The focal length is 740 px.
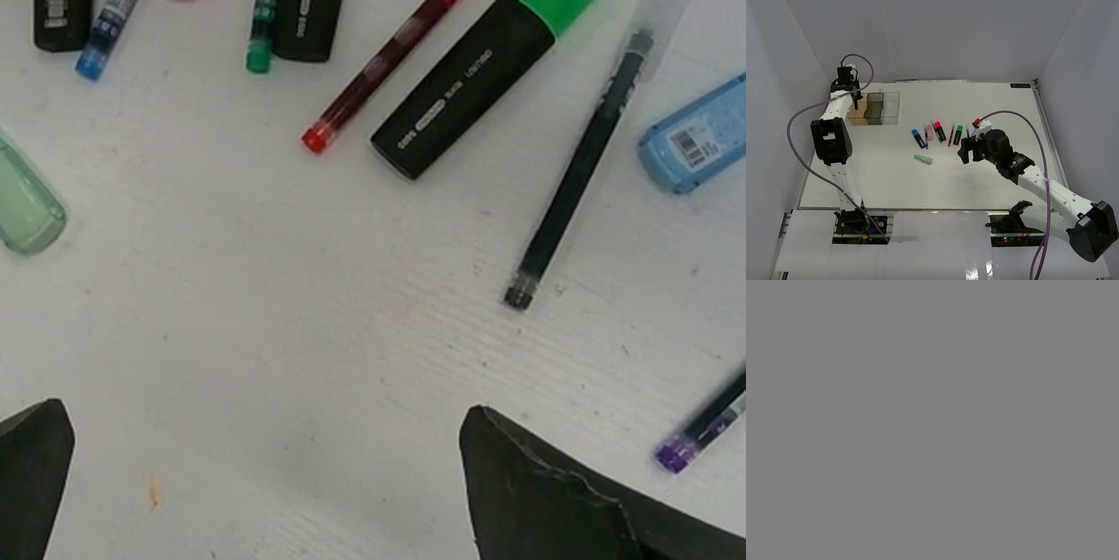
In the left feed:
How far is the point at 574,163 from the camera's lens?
0.28m

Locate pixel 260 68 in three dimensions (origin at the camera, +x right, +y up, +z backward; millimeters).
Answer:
(-45, 84, -298)

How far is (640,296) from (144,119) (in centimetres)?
20.6

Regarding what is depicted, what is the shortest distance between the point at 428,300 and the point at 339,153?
6.8 cm

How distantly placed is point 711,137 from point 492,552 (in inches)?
7.82

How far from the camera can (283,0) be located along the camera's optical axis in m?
0.30

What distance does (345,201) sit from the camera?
0.29 m

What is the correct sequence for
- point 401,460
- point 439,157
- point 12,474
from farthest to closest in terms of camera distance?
point 439,157 → point 401,460 → point 12,474

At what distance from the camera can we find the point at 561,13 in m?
0.28

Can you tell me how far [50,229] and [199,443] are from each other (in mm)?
106

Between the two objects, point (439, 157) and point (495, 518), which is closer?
point (495, 518)

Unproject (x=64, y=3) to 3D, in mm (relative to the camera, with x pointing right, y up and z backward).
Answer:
(-128, 115, -301)

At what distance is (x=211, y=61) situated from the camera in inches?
12.00

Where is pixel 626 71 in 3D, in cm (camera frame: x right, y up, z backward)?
(9.2, 7.5, -28.5)

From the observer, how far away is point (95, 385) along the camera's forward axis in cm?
28.2

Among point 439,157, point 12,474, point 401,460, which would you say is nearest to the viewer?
point 12,474

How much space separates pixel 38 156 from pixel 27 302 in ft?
0.21

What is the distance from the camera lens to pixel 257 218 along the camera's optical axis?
11.46 inches

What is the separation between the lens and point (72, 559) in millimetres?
269

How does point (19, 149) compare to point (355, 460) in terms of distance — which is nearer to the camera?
point (355, 460)

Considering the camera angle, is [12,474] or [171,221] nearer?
[12,474]

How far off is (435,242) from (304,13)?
103mm

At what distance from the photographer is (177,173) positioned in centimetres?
29.7
